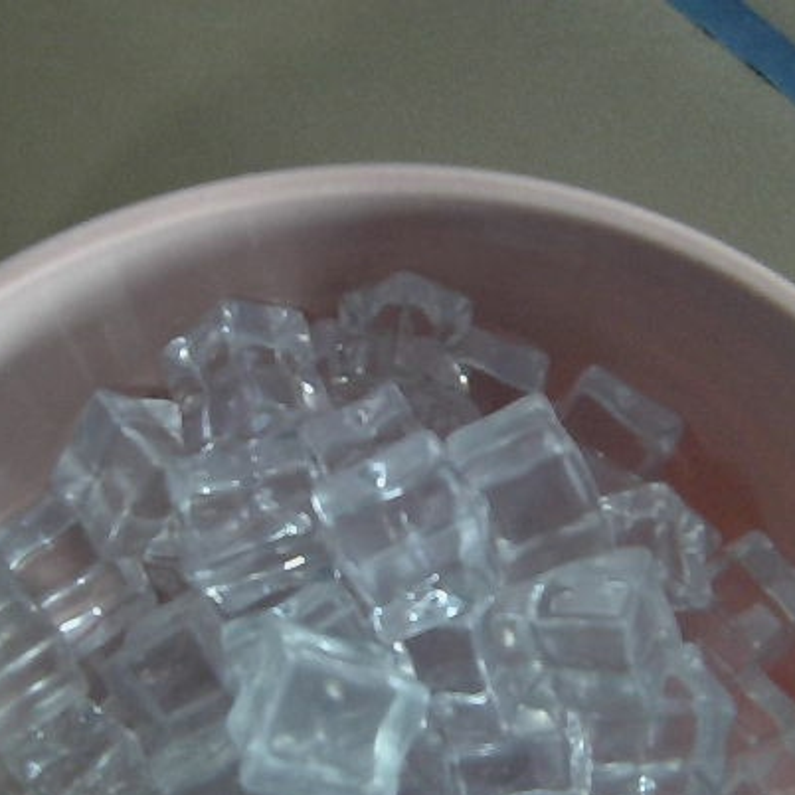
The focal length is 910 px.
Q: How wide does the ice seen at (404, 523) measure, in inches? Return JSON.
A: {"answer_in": 1.0}
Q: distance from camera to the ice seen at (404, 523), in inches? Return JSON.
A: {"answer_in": 5.8}
